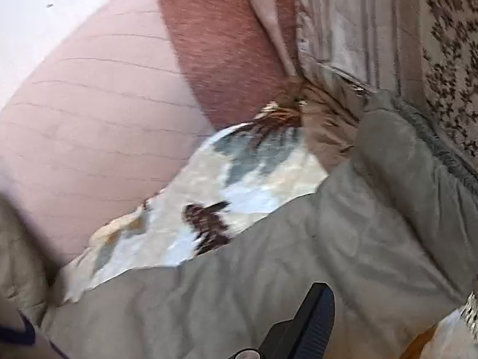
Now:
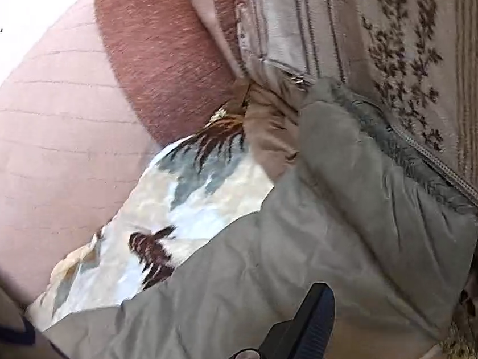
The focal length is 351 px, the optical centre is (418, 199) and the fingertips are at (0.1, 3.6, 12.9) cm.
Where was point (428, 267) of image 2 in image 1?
[460, 242]
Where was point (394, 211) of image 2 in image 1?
[439, 198]
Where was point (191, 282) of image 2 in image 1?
[250, 248]
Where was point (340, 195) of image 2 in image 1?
[394, 183]
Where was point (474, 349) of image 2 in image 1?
out of view
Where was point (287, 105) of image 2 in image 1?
[341, 106]
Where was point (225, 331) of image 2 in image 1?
[283, 289]
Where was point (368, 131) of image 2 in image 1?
[421, 136]
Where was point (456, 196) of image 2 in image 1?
out of view
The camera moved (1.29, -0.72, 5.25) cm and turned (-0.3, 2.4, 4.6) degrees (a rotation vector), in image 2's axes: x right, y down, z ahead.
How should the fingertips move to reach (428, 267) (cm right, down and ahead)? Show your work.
Same point in image 1: (460, 242)
Lens distortion: small
With the camera's turn undone = (460, 242) rotated by (0.3, -2.4, -4.6) degrees = (448, 237)
Parallax in y = 237 - 267 = -30 px
Pixels from centre = 237 - 199 = 38 px
Depth = (focal length * move down - pixels from centre * move ahead) / parallax = (351 * (-0.72) - 38 * 5.25) / (-30) = (-252.72 - 199.5) / (-30) = -452.22 / (-30) = 15.1 cm
Right of the camera = (x - centre x) * depth / focal length = (428 - 418) * 15.1 / 351 = 0.4 cm
Down from the camera = (y - centre y) * depth / focal length = (267 - 199) * 15.1 / 351 = 2.9 cm
Offset = (right, down, depth) - fingertips = (0.4, 2.9, 15.1) - (0.1, 3.6, 12.9) = (0.3, -0.7, 2.2) cm
Between the fingers? no
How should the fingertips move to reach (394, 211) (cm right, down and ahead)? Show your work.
Same point in image 1: (439, 198)
Lens distortion: small
With the camera's turn undone = (439, 198) rotated by (0.3, -2.4, -4.6) degrees = (424, 195)
Parallax in x = 424 - 394 = 30 px
Pixels from centre = 424 - 418 = 6 px
Depth = (focal length * move right - pixels from centre * move ahead) / parallax = (351 * 1.29 - 6 * 5.25) / 30 = (452.79 - 31.5) / 30 = 421.29 / 30 = 14.0 cm
Right of the camera = (x - centre x) * depth / focal length = (394 - 418) * 14.0 / 351 = -1.0 cm
Down from the camera = (y - centre y) * depth / focal length = (211 - 199) * 14.0 / 351 = 0.5 cm
Offset = (right, down, depth) - fingertips = (-1.0, 0.5, 14.0) - (0.1, 3.6, 12.9) = (-1.1, -3.1, 1.1) cm
Between the fingers? no
